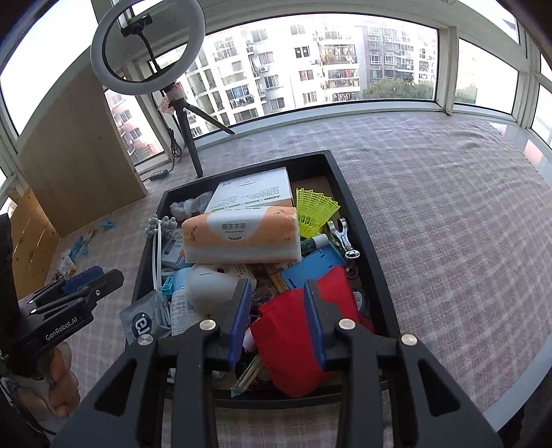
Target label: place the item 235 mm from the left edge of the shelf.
### What's the camera's distance to the tripod located at (179,114), in inches?
about 15.1 inches

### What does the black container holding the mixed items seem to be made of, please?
Black plastic

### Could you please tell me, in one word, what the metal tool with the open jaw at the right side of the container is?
Wrench

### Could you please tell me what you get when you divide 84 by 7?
Dividing 84 by 7 gives 12.

### Tell me the distance from the viewpoint to the white box located at (252,190). Give it in inches.
about 11.8 inches

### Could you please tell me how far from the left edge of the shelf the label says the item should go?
The label says the item should go 235 mm from the left edge of the shelf.

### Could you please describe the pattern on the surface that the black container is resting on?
It has a wavy, wood-grain-like pattern of fine grey-brown streaks.

